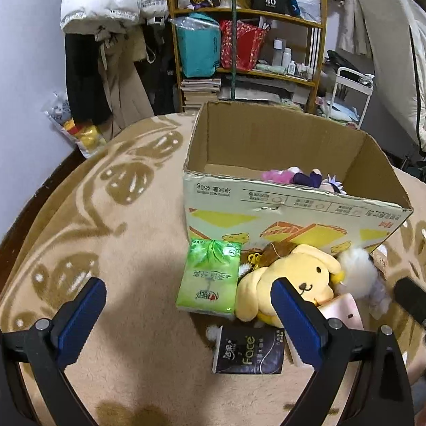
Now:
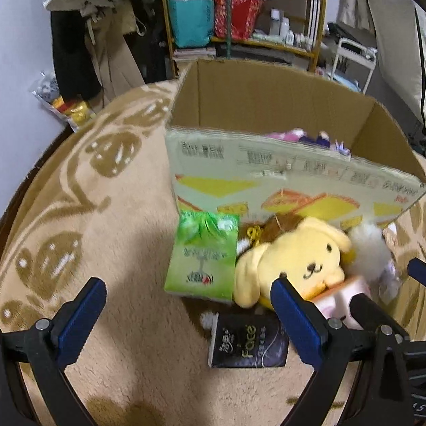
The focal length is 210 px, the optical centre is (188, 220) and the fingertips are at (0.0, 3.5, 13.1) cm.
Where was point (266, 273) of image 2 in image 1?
[264, 291]
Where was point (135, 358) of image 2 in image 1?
[146, 366]
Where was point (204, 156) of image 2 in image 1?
[214, 194]
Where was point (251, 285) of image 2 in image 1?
[251, 302]
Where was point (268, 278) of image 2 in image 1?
[266, 294]
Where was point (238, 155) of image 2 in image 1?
[241, 194]
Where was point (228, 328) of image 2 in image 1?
[230, 338]
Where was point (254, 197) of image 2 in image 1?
[254, 228]
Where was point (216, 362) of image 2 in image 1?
[220, 368]
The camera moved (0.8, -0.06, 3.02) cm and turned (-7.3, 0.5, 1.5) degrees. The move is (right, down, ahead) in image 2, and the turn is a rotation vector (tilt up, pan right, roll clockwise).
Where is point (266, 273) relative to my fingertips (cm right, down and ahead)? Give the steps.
In image 1: (264, 291)
Lens distortion: too large to triangulate
Depth ~ 15.3 cm
Right of the camera ~ 6.1 cm
Down from the camera ~ 4.1 cm
From the fingertips = (right, down, depth) - fingertips = (6.1, 4.1, 15.3) - (0.0, 3.5, 13.1) = (6.1, 0.6, 2.2) cm
Between the fingers? no
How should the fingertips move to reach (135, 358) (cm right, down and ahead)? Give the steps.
In image 1: (146, 366)
Lens distortion: too large to triangulate
Depth ~ 15.2 cm
Right of the camera ~ -4.7 cm
Down from the camera ~ 12.2 cm
From the fingertips = (right, down, depth) - fingertips = (-4.7, 12.2, 15.2) - (0.0, 3.5, 13.1) = (-4.7, 8.7, 2.1) cm
Between the fingers? no
